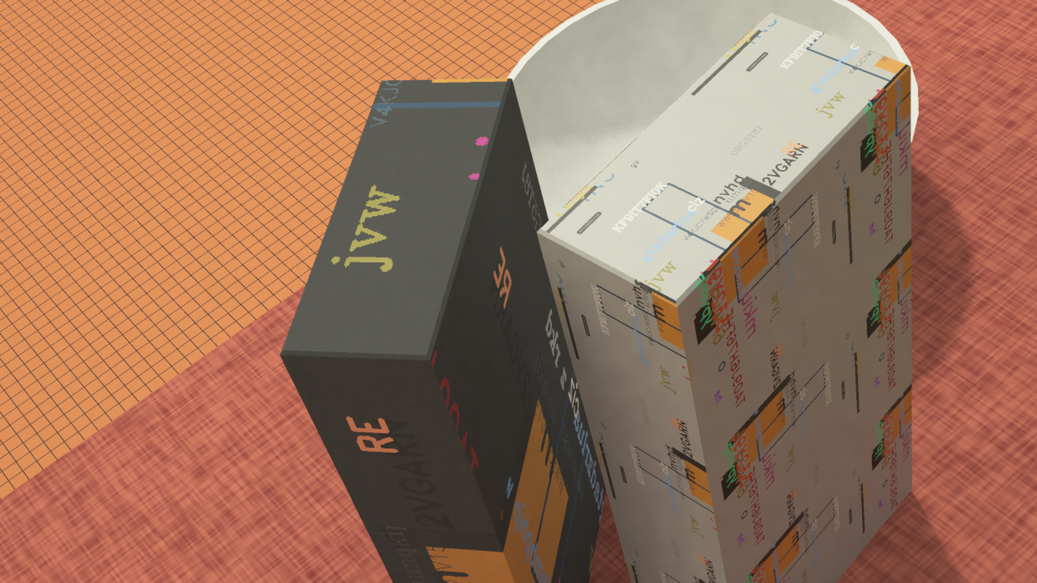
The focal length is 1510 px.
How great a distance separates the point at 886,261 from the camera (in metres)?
0.380

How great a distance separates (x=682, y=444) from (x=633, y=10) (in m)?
0.273

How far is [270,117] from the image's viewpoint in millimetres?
1763

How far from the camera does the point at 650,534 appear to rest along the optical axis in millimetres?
405

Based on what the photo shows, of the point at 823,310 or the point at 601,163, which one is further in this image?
the point at 601,163

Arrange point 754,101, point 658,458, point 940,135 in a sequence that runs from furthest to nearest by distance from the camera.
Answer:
1. point 940,135
2. point 658,458
3. point 754,101

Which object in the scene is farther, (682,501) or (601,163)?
(601,163)

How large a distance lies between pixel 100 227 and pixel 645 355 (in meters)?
1.449

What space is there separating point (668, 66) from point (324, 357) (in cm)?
30.2

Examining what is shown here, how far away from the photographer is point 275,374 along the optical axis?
1.817 ft

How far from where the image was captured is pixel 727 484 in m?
0.365

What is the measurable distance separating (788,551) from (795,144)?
5.21 inches

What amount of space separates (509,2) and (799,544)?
1.464m

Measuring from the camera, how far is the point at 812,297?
0.356 meters

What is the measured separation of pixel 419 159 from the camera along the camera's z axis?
1.186 feet

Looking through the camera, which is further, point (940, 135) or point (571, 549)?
point (940, 135)

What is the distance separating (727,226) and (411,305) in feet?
0.231

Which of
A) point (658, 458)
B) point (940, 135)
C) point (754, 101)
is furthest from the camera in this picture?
point (940, 135)

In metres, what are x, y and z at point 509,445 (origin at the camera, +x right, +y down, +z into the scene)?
(-0.002, 0.039, 0.381)

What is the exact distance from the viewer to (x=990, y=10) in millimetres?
608

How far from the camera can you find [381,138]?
369 mm

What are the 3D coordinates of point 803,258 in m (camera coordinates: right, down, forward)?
(0.065, -0.007, 0.344)

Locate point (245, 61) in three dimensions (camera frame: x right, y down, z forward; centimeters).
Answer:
(-33.3, -28.0, 184.2)
